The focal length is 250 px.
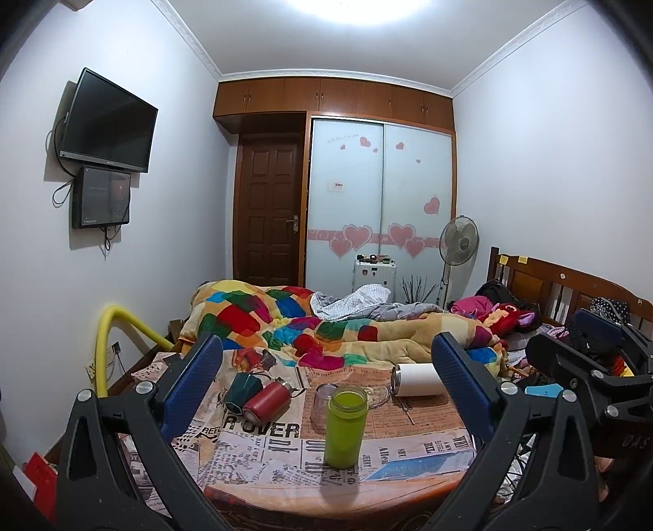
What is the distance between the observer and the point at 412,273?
2.43 metres

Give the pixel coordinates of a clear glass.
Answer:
(323, 402)

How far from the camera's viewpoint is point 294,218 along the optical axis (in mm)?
2954

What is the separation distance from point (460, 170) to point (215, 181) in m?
2.62

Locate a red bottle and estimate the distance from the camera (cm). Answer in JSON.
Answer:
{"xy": [267, 401], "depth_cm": 45.9}

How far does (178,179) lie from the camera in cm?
171.5

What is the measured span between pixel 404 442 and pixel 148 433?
20.17 inches

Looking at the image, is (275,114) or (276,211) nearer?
(275,114)

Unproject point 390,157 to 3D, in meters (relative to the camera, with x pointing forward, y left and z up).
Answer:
(2.264, -0.627, 1.039)

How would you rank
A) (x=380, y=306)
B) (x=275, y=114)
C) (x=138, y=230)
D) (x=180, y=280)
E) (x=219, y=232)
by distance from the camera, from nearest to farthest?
1. (x=380, y=306)
2. (x=138, y=230)
3. (x=180, y=280)
4. (x=275, y=114)
5. (x=219, y=232)

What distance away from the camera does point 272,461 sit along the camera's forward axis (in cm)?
34.9

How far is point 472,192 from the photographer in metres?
2.00

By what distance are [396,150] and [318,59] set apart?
1.20 metres

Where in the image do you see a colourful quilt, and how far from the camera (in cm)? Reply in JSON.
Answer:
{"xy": [310, 327], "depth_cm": 106.4}

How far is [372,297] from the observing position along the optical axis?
4.074 ft

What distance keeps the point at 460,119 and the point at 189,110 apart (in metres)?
2.61

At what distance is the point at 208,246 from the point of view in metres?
2.47

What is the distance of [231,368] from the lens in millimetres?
732

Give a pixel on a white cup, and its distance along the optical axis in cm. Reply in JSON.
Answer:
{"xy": [418, 380], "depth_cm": 51.0}

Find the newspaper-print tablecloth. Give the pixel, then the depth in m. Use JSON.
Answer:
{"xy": [265, 458], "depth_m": 0.356}

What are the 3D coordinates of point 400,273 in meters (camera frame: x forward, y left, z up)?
(2.434, -0.738, -0.099)

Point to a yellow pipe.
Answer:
[101, 349]

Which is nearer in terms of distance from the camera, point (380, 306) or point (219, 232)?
point (380, 306)
